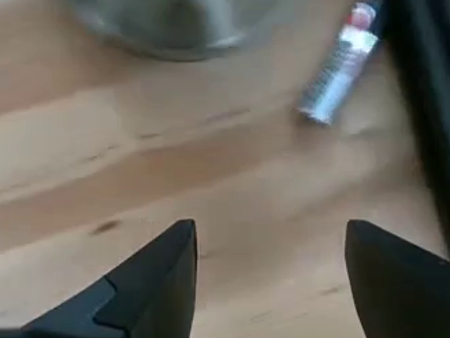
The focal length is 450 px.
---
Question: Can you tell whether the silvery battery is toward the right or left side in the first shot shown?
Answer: right

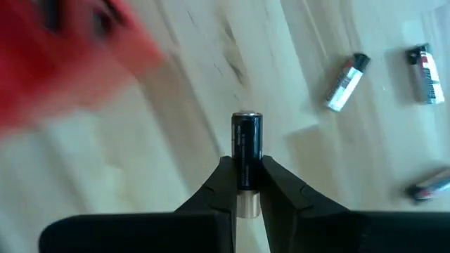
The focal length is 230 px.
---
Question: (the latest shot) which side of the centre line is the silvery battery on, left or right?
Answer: right

